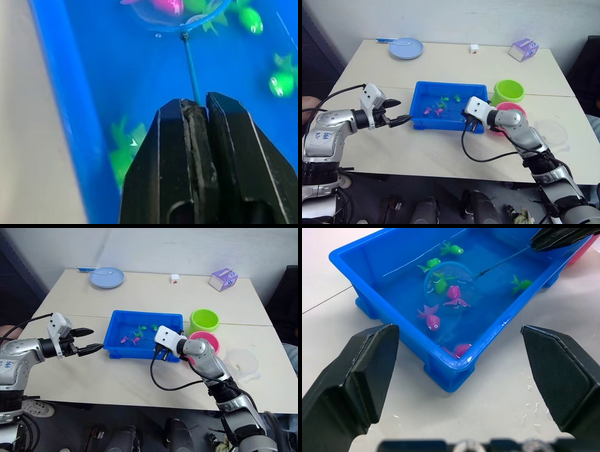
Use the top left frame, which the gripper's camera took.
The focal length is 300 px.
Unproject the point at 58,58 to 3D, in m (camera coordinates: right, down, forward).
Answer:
(-0.030, -0.018, 0.103)

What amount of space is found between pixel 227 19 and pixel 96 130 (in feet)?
0.51

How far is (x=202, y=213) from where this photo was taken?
0.06 m

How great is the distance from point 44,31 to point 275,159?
8.5 centimetres

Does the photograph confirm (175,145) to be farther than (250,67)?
No

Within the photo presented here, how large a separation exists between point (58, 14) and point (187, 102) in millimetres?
61

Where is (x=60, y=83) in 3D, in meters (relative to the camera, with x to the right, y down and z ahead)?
(-0.029, -0.010, 0.100)

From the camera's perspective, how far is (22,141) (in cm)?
15.9

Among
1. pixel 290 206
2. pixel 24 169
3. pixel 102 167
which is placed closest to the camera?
pixel 290 206

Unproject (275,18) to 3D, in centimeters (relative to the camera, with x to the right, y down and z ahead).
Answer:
(10.1, -7.5, 22.5)

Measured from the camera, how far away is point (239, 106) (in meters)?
0.07

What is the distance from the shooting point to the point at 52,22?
4.21 inches

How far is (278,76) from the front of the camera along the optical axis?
20.3 cm

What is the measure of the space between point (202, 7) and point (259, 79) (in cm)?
6.8

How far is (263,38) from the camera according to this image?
0.710ft

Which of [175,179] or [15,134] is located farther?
[15,134]

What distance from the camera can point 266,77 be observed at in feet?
0.68

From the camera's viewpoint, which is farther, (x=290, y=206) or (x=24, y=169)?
(x=24, y=169)

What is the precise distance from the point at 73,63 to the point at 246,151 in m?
0.07

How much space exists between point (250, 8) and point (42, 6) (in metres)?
0.17

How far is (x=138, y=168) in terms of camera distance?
6.4 cm

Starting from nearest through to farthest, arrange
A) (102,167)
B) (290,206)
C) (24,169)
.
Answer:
(290,206), (102,167), (24,169)

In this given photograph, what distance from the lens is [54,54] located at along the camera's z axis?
0.337ft
